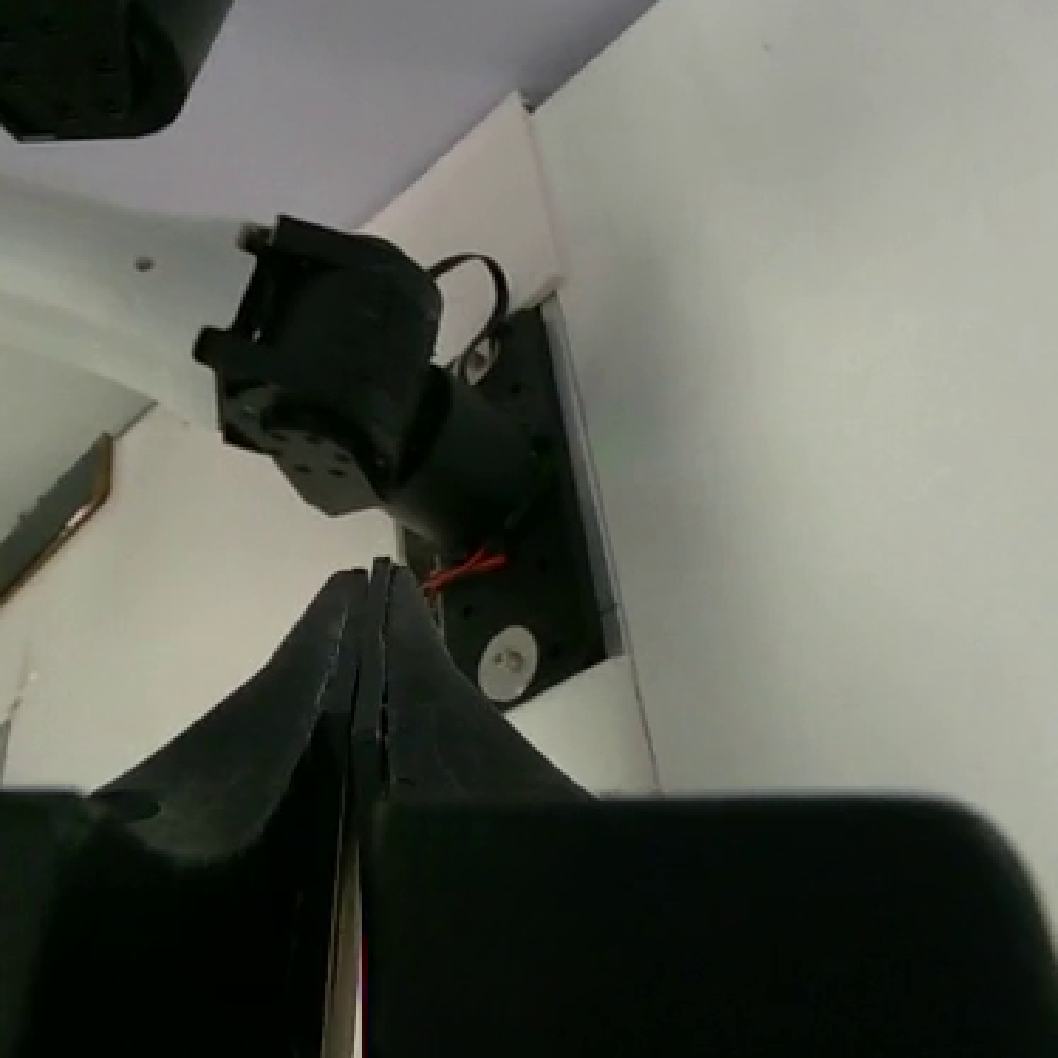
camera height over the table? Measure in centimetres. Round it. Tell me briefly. The camera is at 28 cm.
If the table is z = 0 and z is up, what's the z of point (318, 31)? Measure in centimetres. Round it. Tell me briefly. Its height is 11 cm.
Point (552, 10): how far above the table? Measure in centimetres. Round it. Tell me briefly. It's 2 cm up.
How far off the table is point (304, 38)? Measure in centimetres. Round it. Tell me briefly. It's 11 cm up.
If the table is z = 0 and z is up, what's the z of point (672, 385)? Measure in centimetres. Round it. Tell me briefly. Its height is 0 cm.
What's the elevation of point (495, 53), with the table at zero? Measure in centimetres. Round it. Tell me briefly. It's 3 cm up.
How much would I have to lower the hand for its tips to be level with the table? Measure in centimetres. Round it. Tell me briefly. The drop is 20 cm.
